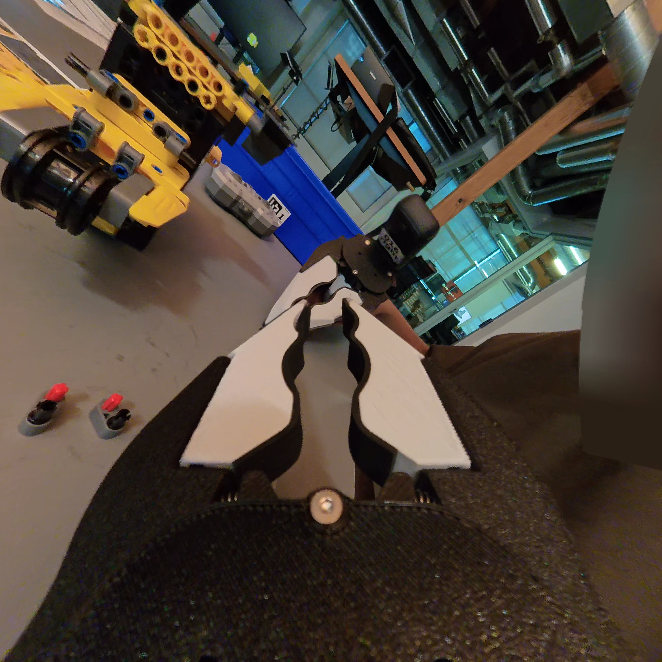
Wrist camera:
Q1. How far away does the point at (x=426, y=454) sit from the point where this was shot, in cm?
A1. 6.5cm

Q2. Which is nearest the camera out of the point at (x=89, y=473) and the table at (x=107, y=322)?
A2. The point at (x=89, y=473)

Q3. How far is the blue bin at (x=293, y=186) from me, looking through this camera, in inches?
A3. 16.8in

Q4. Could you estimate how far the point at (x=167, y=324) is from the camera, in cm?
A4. 18.1cm

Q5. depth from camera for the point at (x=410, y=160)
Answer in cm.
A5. 148.8cm

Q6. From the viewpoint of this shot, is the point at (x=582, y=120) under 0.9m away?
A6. No

